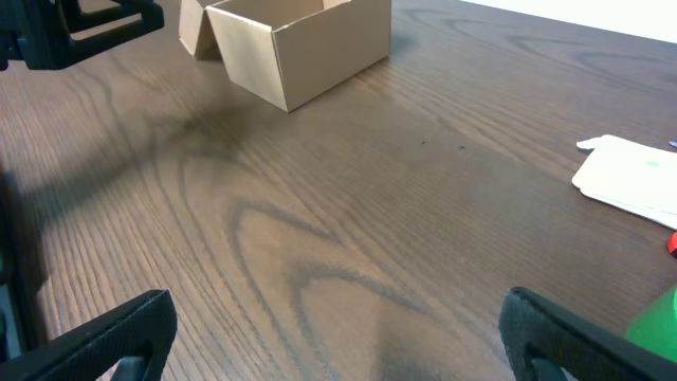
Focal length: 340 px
<question>Is the strip of image to the left of the green tape roll wider than the strip to its right?</question>
<answer>yes</answer>
<question>If the image is split into two equal columns numbered 0 and 1 from the left, which holds the green tape roll, column 1 or column 0?</question>
<answer>column 1</answer>
